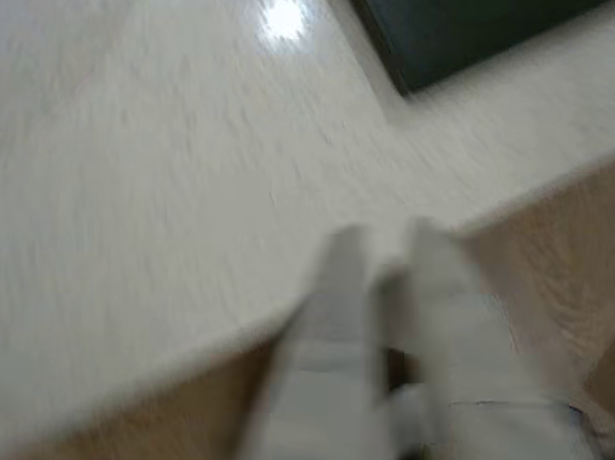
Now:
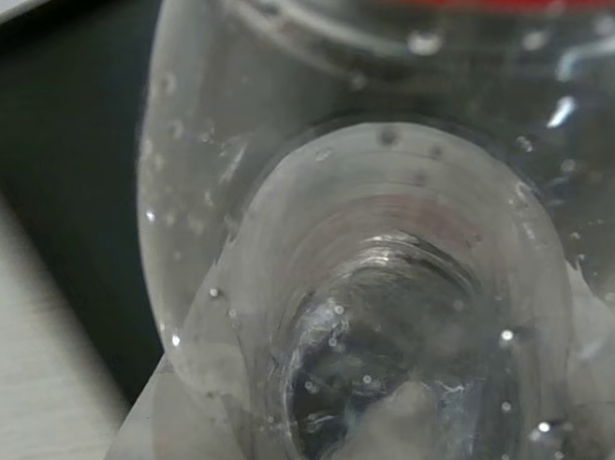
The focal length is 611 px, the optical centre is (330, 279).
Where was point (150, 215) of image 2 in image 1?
out of view
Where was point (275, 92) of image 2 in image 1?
out of view
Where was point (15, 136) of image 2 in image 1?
out of view
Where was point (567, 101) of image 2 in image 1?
out of view
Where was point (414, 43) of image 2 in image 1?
out of view
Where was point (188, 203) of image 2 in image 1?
out of view
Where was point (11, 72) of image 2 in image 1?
out of view
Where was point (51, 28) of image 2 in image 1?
out of view
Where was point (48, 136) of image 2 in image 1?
out of view
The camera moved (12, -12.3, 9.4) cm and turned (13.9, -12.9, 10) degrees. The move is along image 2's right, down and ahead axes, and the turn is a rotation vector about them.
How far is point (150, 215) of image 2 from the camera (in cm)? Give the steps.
Match in image 1: out of view, so can't triangulate
Depth by eye ≈ 25.4 cm
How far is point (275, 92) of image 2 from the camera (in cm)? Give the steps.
Match in image 1: out of view, so can't triangulate
Depth by eye ≈ 26.3 cm
